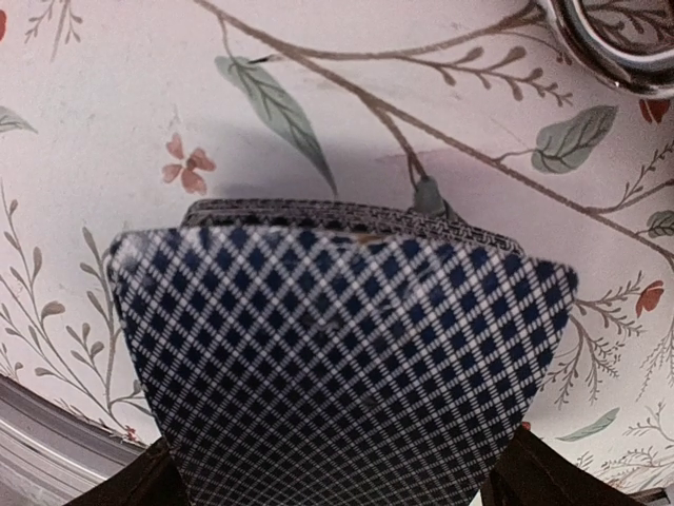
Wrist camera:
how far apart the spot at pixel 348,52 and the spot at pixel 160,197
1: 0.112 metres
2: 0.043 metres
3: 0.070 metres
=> 2
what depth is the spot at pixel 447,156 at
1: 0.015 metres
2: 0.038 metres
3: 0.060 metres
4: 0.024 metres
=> 3
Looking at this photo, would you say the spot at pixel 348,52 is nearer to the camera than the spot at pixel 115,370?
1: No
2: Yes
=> 2
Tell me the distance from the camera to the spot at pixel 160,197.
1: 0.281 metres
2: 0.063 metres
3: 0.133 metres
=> 2
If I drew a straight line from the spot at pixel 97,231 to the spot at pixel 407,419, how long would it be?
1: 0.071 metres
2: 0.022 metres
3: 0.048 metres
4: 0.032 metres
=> 1
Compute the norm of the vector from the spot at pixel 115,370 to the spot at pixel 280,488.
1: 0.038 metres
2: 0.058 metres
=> 2
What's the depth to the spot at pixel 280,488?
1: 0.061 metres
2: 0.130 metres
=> 1
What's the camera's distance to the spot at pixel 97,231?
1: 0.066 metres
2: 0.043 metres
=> 1
